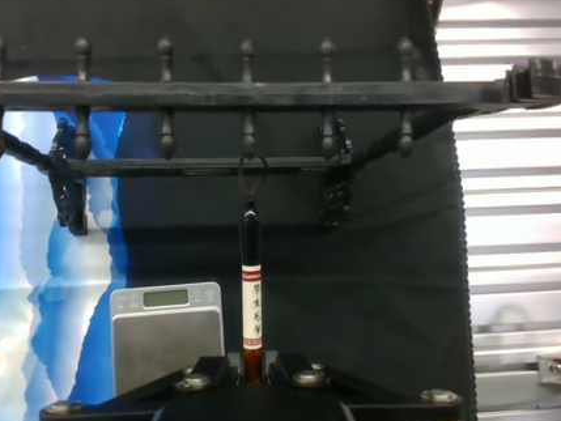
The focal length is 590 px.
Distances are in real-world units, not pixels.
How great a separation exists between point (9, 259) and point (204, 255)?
18.6 centimetres

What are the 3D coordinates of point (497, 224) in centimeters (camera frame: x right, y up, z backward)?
(22.4, -1.4, -62.0)

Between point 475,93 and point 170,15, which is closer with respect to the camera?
point 475,93

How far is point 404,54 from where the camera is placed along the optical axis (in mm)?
264

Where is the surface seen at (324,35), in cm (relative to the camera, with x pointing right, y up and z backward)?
(4.6, 18.0, -61.0)

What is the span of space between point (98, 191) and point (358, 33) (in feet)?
1.018

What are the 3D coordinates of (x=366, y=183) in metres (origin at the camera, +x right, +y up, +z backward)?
(0.088, 0.028, -0.608)

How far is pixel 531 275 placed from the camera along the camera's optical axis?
2.036 feet

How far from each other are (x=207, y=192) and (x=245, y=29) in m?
0.172

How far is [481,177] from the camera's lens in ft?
2.037

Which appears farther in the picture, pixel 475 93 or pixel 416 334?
pixel 416 334

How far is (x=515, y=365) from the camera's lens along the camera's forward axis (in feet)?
2.014

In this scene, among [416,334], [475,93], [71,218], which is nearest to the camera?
[475,93]

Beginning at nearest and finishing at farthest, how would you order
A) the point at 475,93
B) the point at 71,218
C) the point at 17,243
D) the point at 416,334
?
the point at 475,93 → the point at 71,218 → the point at 17,243 → the point at 416,334

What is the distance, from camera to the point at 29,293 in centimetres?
56.3

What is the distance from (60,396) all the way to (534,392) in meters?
0.468

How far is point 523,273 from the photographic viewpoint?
0.620 metres

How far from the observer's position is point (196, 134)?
0.592 m

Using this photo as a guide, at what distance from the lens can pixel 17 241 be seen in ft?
1.854

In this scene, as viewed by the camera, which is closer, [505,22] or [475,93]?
[475,93]

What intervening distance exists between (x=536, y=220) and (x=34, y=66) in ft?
1.749

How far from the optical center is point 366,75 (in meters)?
0.612

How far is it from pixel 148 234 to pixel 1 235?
13.9cm
